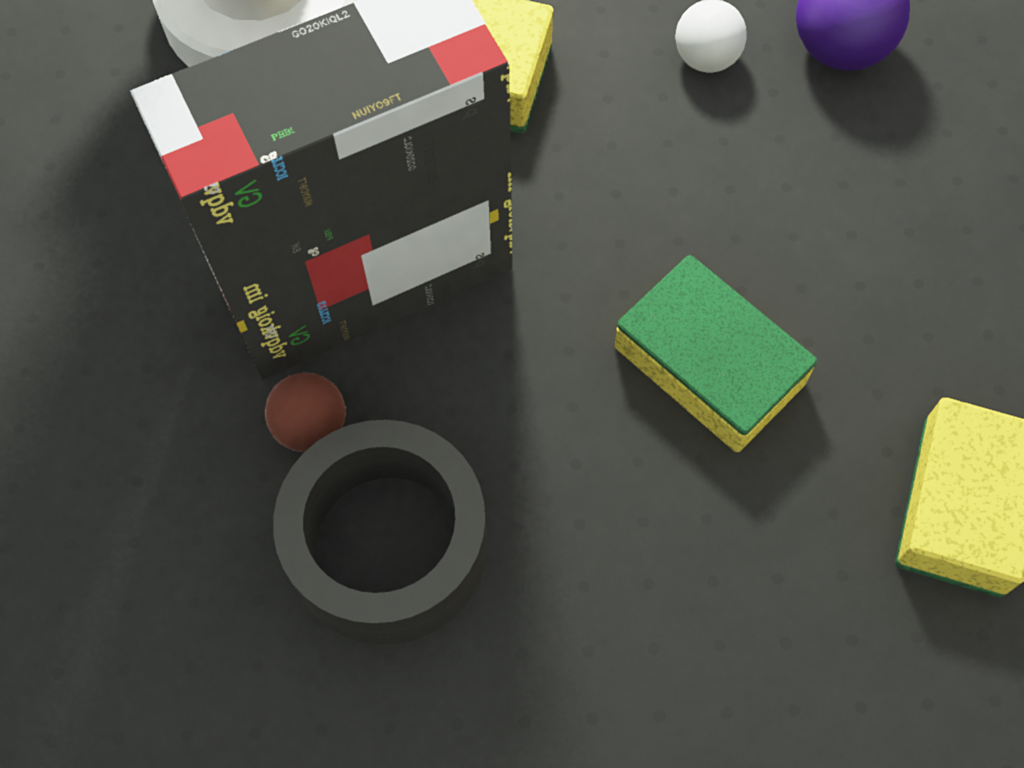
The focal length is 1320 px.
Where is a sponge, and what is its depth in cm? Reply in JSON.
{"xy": [714, 352], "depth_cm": 71.0}
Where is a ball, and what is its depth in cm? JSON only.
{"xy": [304, 410], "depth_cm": 68.7}
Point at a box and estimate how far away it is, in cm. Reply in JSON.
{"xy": [343, 169], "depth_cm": 59.9}
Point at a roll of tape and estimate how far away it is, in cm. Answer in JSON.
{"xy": [358, 466], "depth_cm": 69.1}
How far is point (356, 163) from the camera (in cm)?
60.0
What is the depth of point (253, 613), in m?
0.687
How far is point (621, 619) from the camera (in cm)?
68.4
